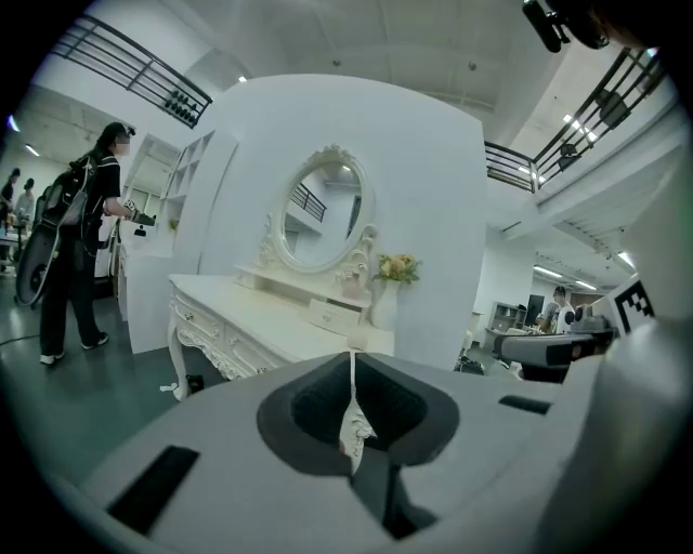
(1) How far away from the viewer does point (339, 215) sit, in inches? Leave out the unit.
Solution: 31.0
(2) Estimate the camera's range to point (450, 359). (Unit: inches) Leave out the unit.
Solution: 24.3
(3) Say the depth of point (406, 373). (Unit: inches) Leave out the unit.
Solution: 2.7
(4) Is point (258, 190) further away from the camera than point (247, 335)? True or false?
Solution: True.
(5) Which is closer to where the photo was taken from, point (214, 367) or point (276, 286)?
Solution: point (214, 367)
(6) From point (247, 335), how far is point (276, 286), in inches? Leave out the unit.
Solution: 18.2
